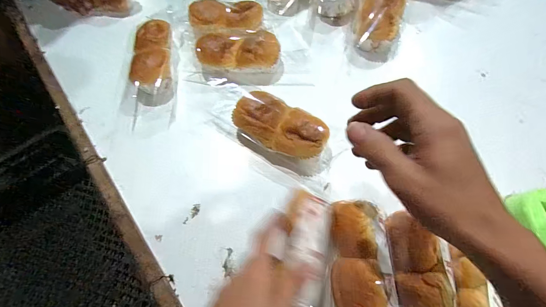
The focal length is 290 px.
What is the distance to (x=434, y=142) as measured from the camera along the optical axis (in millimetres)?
198

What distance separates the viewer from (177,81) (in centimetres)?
50.3

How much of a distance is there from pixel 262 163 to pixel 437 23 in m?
0.433

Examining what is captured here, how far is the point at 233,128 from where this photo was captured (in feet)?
1.471

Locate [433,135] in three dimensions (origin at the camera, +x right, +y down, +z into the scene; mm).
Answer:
(111, -13, 199)

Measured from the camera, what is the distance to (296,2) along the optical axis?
569mm

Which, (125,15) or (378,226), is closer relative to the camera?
(378,226)

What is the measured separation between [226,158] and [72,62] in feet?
1.156

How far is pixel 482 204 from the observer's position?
193 millimetres

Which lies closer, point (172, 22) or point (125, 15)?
point (172, 22)

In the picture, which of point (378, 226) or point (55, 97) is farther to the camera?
point (55, 97)

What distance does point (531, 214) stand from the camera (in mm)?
285

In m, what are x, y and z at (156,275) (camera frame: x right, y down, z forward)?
(-0.145, 0.151, 0.356)

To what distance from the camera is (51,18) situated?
2.114ft

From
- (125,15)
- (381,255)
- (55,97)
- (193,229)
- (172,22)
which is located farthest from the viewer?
(125,15)

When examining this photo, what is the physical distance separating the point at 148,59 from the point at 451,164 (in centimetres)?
44.9

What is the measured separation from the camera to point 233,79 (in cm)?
49.0

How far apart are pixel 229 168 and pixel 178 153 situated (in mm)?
83

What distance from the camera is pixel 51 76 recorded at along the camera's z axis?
20.78 inches

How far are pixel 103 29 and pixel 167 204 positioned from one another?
0.409 metres

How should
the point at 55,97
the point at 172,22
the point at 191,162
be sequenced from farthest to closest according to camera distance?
the point at 172,22 > the point at 55,97 > the point at 191,162

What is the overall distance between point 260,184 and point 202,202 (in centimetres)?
8.6

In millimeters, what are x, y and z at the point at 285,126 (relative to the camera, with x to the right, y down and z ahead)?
(18, -37, 405)
